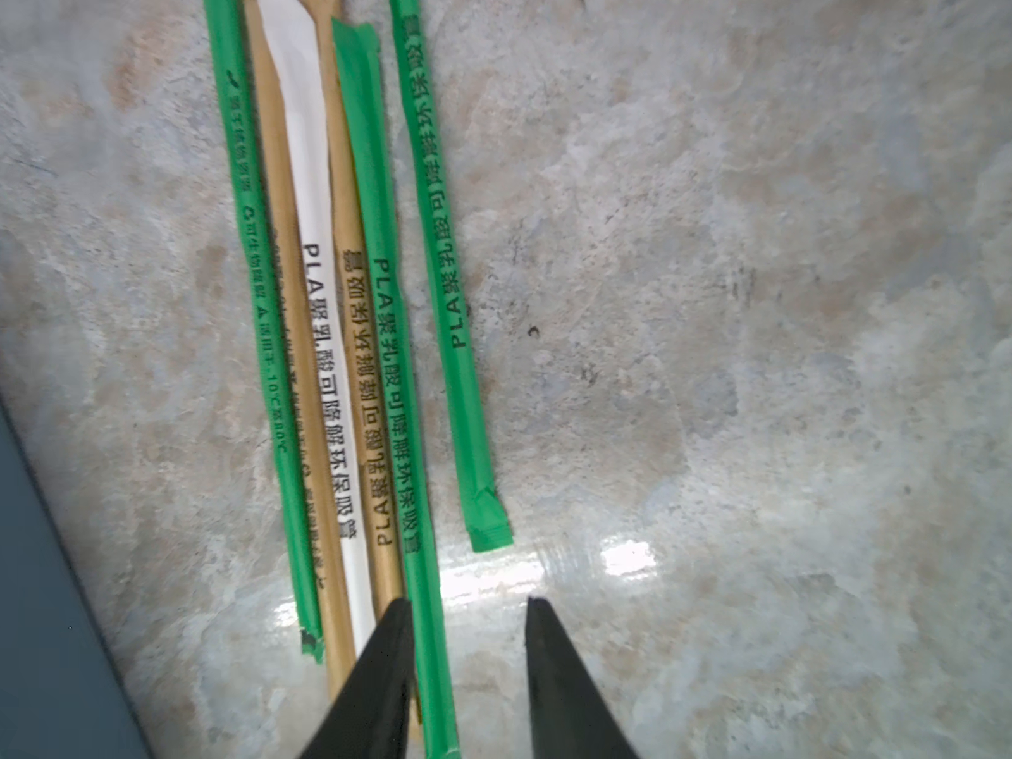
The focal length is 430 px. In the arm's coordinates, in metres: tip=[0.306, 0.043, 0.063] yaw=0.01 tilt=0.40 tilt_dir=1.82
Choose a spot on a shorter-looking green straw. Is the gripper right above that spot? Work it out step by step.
Shorter-looking green straw: at (456, 295)
Spot straight below the gripper: (503, 528)
Gap right in the picture ≈ -0.015 m
Gap up in the picture ≈ 0.072 m
Picture right, in the arm's axes = (cos(yaw), sin(yaw)) = (cos(0.01), sin(0.01)) = (1.000, 0.010)
Picture up, in the arm's axes = (-sin(yaw), cos(yaw)) = (-0.010, 1.000)
Move = gap right × picture right + gap up × picture up = -0.015 × (1.000, 0.010) + 0.072 × (-0.010, 1.000) = (-0.016, 0.072) m
Goal = tip + move = (0.306, 0.043) + (-0.016, 0.072) = (0.290, 0.115) m
Length of the move = √((-0.016)² + 0.072²) = 0.074 m
Lined up (within 0.02 m)? 0.074 ≥ 0.02, so no
